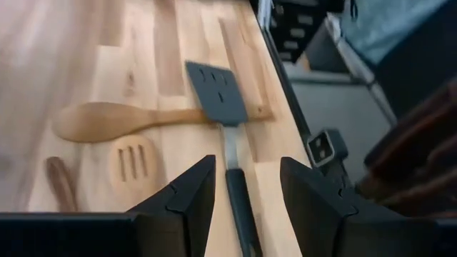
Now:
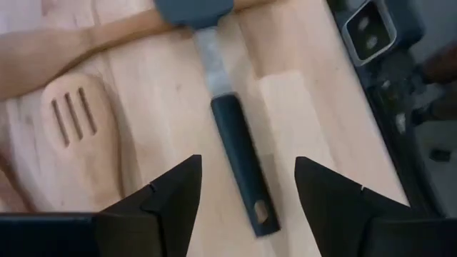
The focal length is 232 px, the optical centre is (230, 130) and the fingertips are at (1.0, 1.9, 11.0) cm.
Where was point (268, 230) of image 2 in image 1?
out of view
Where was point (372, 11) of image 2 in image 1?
[323, 137]
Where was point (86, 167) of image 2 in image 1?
[135, 198]
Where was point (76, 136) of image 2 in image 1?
[131, 176]
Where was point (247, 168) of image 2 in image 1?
[245, 218]
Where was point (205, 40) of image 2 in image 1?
[227, 133]
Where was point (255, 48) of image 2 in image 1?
[254, 145]
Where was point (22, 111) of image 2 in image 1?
[93, 152]
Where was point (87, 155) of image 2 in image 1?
[137, 190]
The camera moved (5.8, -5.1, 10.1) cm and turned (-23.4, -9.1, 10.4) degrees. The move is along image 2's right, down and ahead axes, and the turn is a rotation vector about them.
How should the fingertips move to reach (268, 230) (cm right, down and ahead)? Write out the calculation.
Same point in image 1: out of view, so can't triangulate
Depth by eye ≈ 17.7 cm
Right of the camera = (x - centre x) × depth / focal length = (268 - 230) × 17.7 / 232 = 2.9 cm
Down from the camera = (y - centre y) × depth / focal length = (230 - 130) × 17.7 / 232 = 7.6 cm
From the fingertips = (right, down, depth) - fingertips = (2.9, 7.6, 17.7) - (1.0, 1.9, 11.0) = (1.9, 5.7, 6.7) cm
Is that point where the fingertips would close? no
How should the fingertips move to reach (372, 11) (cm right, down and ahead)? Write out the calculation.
Same point in image 1: (323, 137)
Lens distortion: small
With the camera's turn undone = (323, 137) rotated by (23.4, 9.1, -10.4) degrees = (371, 9)
Shift in y = 9 - 11 = -2 px, too small to triangulate
Depth by eye ≈ 18.6 cm
Right of the camera ≈ 11.6 cm
Down from the camera ≈ -9.7 cm
From the fingertips = (right, down, depth) - fingertips = (11.6, -9.7, 18.6) - (1.0, 1.9, 11.0) = (10.6, -11.6, 7.6) cm
Is that point where the fingertips would close? no
